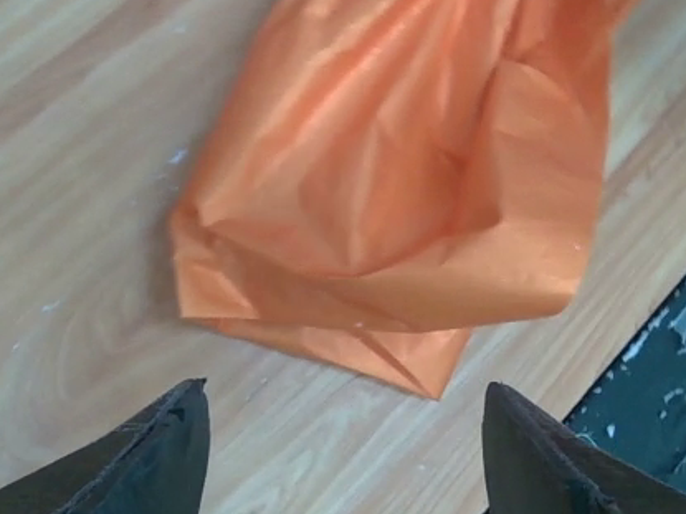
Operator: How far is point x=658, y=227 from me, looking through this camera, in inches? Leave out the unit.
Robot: 14.7
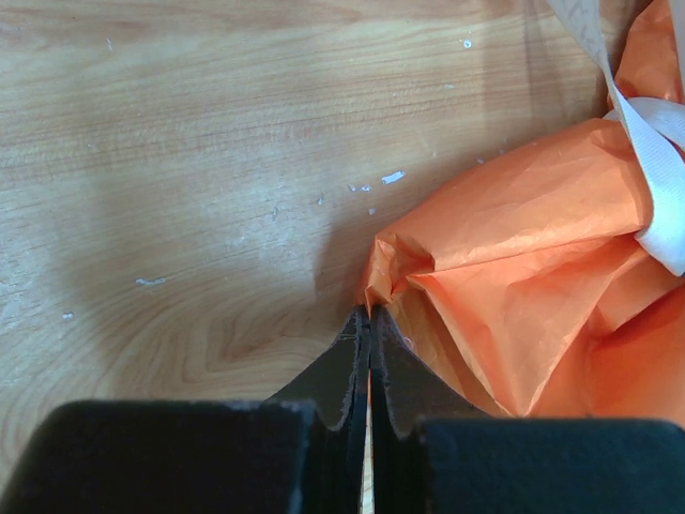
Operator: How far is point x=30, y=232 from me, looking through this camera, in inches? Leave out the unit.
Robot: 4.3
